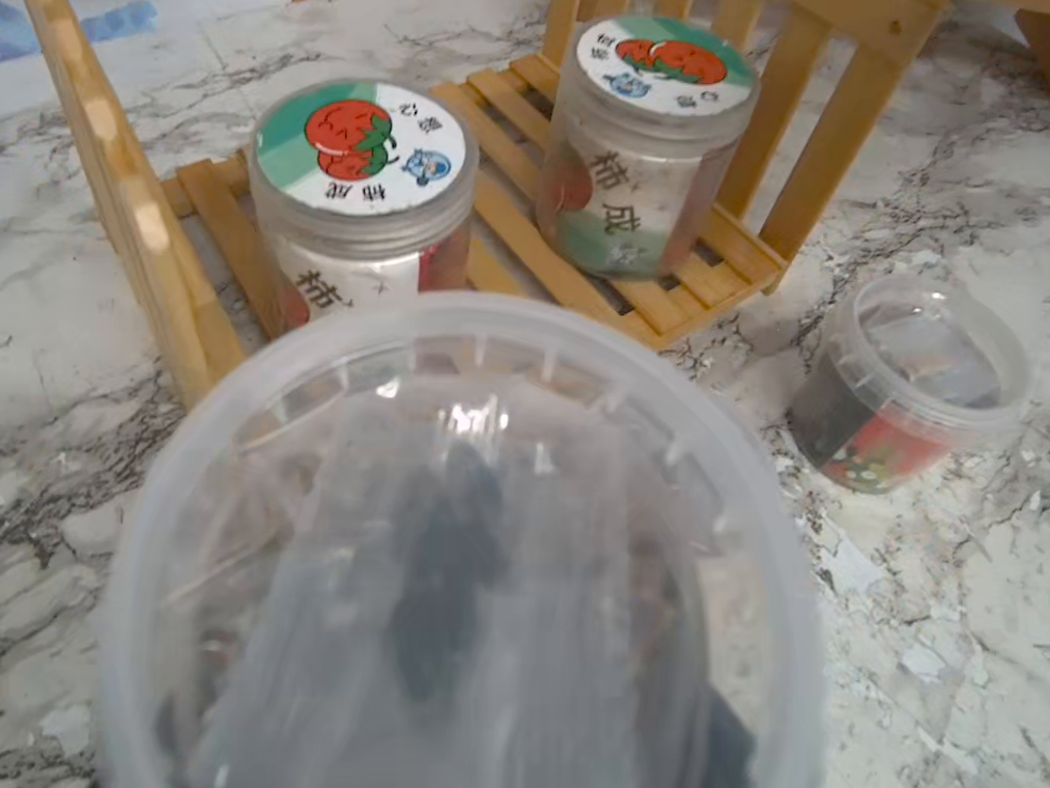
**Question:** how wide would u say the jar at (659, 89) is
1. 5.0 centimetres
2. 11.4 centimetres
3. 17.3 centimetres
4. 7.6 centimetres
**Answer:** 4

**Question:** How far does the jar at (659, 89) lie from the point of view of this shot?
1. 286.2 centimetres
2. 28.4 centimetres
3. 132.6 centimetres
4. 61.4 centimetres
**Answer:** 2

**Question:** Report the depth value at the small cup at (915, 387).
1. 25.5 centimetres
2. 50.7 centimetres
3. 6.5 centimetres
4. 12.9 centimetres
**Answer:** 1

